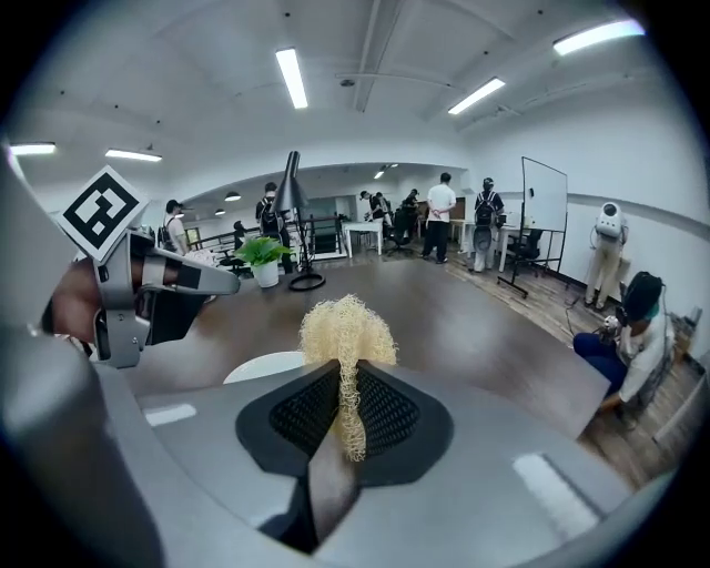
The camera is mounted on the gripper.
From the lens, the dark counter seen at (477, 322) is about 0.30 metres away.
The range from the camera to the spot at pixel (492, 352) is 0.22 metres.
The distance from the dark counter seen at (477, 322) to the white plate seen at (262, 366) is 0.41 metres.
Looking through the camera, the white plate seen at (262, 366) is about 0.23 metres away.
Of the pair the spot at pixel (327, 144) and the spot at pixel (346, 184), the one farther out is the spot at pixel (346, 184).
The estimated depth of the spot at pixel (220, 146) from the camera is 2.62 metres.
